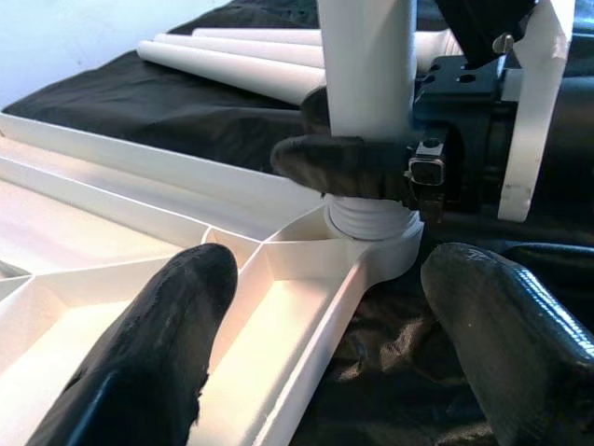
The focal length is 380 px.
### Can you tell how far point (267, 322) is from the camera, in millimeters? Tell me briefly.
Point (267, 322) sits 176 millimeters from the camera.

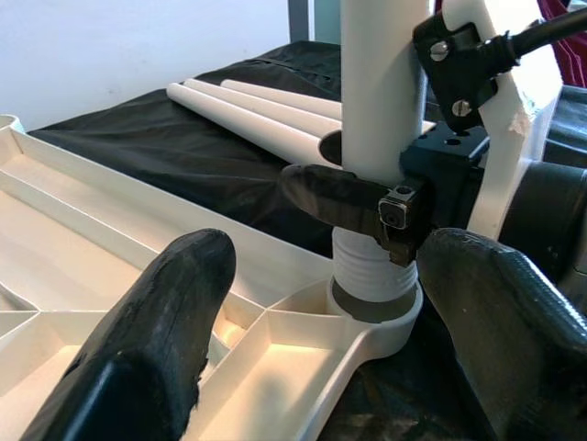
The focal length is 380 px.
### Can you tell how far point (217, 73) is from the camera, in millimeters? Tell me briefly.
Point (217, 73) sits 627 millimeters from the camera.

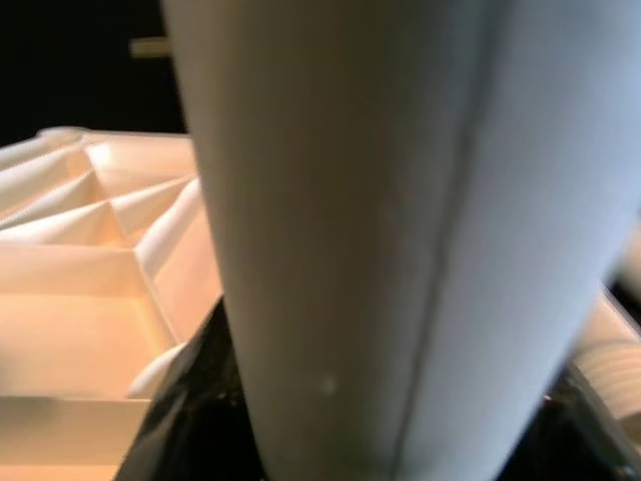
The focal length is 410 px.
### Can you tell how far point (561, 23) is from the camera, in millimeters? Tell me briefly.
Point (561, 23) sits 39 millimeters from the camera.

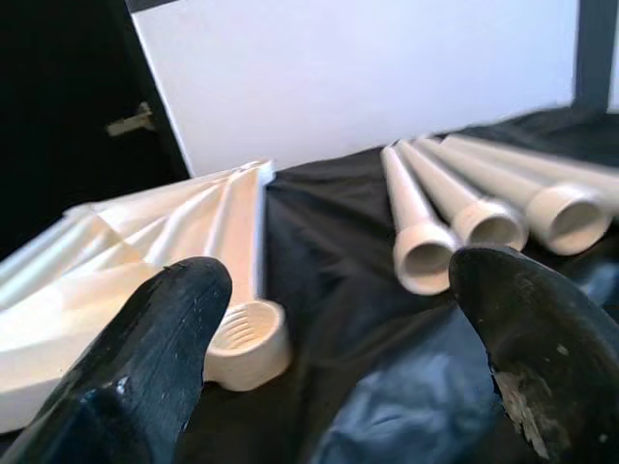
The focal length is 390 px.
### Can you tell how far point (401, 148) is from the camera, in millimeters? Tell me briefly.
Point (401, 148) sits 674 millimeters from the camera.

